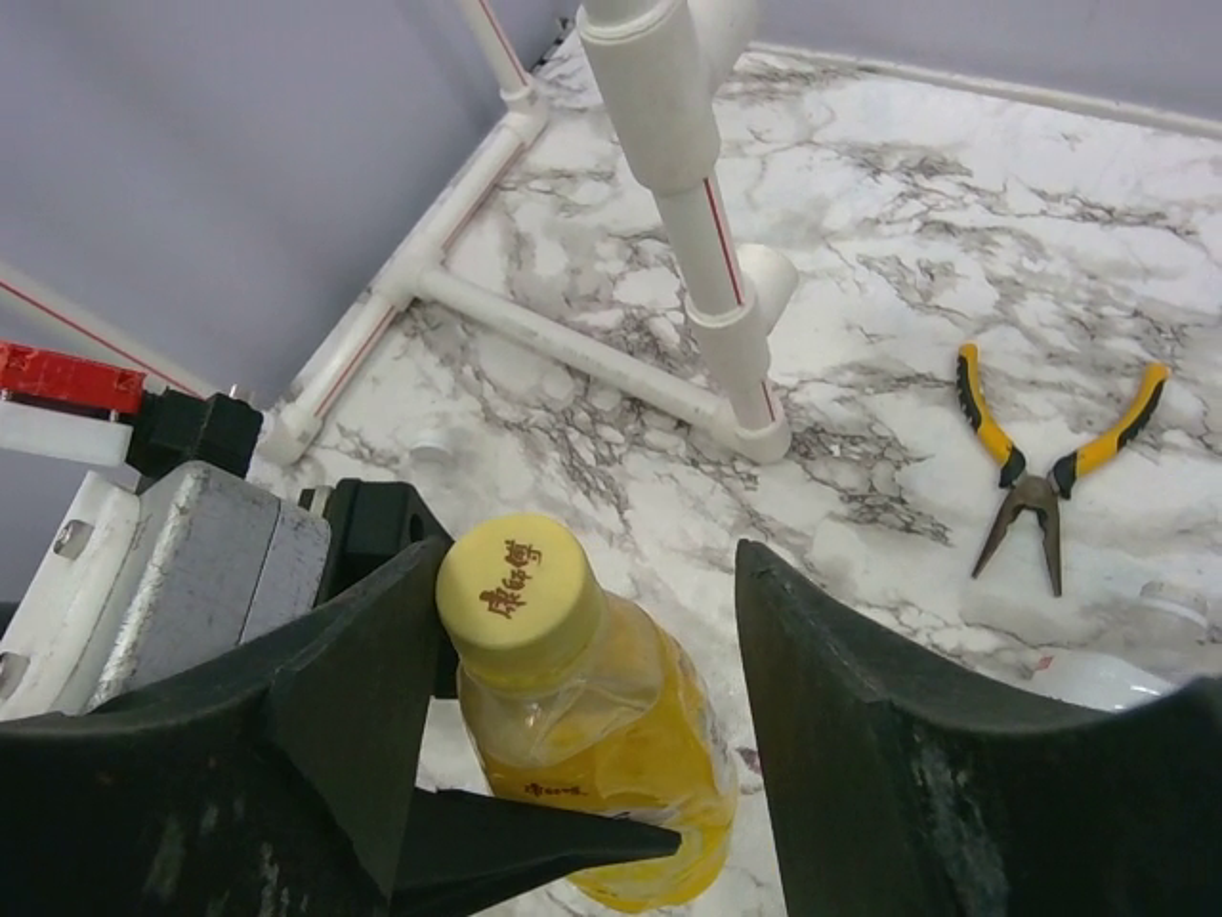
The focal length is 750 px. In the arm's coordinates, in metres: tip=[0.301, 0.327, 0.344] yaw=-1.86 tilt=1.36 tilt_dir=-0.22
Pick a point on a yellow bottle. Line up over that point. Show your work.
Yellow bottle: pixel (587, 715)
Going straight down, the gripper lands at: (587, 562)
Error right in the picture ~ -0.009 m
Error up in the picture ~ -0.026 m
Picture right, in the arm's axes = (cos(yaw), sin(yaw)) = (cos(-1.86), sin(-1.86)) = (-0.285, -0.958)
Picture up, in the arm's axes = (-sin(yaw), cos(yaw)) = (0.958, -0.285)
Move = error right * picture right + error up * picture up = -0.009 * (-0.285, -0.958) + (-0.026) * (0.958, -0.285) = (-0.022, 0.016) m
Target = tip + move = (0.301, 0.327) + (-0.022, 0.016) = (0.279, 0.343) m
Distance to move = sqrt((-0.022)**2 + 0.016**2) = 0.027 m
Already lined up (within 0.02 m)? 0.027 >= 0.02, so no
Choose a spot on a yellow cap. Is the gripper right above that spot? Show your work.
Yellow cap: pixel (520, 597)
Going straight down, the gripper lands at: (587, 562)
Error right in the picture ~ -0.007 m
Error up in the picture ~ -0.011 m
Picture right, in the arm's axes = (cos(yaw), sin(yaw)) = (cos(-1.86), sin(-1.86)) = (-0.285, -0.958)
Picture up, in the arm's axes = (-sin(yaw), cos(yaw)) = (0.958, -0.285)
Move = error right * picture right + error up * picture up = -0.007 * (-0.285, -0.958) + (-0.011) * (0.958, -0.285) = (-0.009, 0.010) m
Target = tip + move = (0.301, 0.327) + (-0.009, 0.010) = (0.292, 0.337) m
Distance to move = sqrt((-0.009)**2 + 0.010**2) = 0.013 m
Lined up (within 0.02 m)? 0.013 < 0.02, so yes
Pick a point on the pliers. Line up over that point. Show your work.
Pliers: pixel (1037, 495)
Going straight down, the gripper lands at: (587, 562)
Error right in the picture ~ 0.152 m
Error up in the picture ~ 0.127 m
Picture right, in the arm's axes = (cos(yaw), sin(yaw)) = (cos(-1.86), sin(-1.86)) = (-0.285, -0.958)
Picture up, in the arm's axes = (-sin(yaw), cos(yaw)) = (0.958, -0.285)
Move = error right * picture right + error up * picture up = 0.152 * (-0.285, -0.958) + 0.127 * (0.958, -0.285) = (0.078, -0.182) m
Target = tip + move = (0.301, 0.327) + (0.078, -0.182) = (0.379, 0.145) m
Distance to move = sqrt(0.078**2 + (-0.182)**2) = 0.198 m
Already lined up (within 0.02 m)? 0.198 >= 0.02, so no
